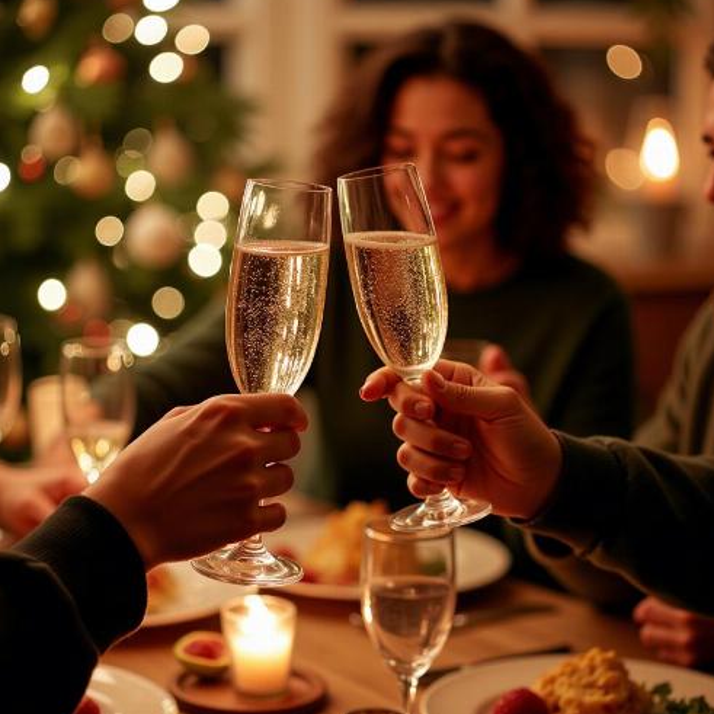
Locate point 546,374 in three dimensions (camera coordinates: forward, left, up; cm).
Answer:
(242, -34, -3)

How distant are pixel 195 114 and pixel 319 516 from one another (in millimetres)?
1431

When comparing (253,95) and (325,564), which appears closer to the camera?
(325,564)

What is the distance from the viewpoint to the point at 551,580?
2.14m

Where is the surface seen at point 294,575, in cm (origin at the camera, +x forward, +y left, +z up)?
(101, 5, -17)

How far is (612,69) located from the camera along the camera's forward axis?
4.26 metres

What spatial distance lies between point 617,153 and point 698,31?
1.43 feet

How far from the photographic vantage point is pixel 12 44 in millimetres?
3033

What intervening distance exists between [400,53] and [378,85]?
2.7 inches

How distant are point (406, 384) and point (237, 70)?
9.98ft

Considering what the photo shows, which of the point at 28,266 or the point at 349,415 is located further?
the point at 28,266

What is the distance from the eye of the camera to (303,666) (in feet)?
4.78

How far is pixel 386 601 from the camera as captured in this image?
1.21 metres

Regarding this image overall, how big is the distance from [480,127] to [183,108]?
1082mm

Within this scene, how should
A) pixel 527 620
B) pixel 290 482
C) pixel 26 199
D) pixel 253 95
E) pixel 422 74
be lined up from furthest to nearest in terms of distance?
1. pixel 253 95
2. pixel 26 199
3. pixel 422 74
4. pixel 527 620
5. pixel 290 482

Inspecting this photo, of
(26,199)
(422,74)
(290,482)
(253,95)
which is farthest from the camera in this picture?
(253,95)

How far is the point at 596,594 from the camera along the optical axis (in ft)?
5.42

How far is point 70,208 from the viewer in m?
3.07

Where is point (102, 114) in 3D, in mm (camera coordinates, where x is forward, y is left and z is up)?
(2925, 560, 534)

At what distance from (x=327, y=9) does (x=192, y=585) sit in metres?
2.63

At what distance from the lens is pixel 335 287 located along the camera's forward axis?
8.05ft

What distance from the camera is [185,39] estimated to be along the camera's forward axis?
3.29 m

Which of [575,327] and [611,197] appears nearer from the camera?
[575,327]
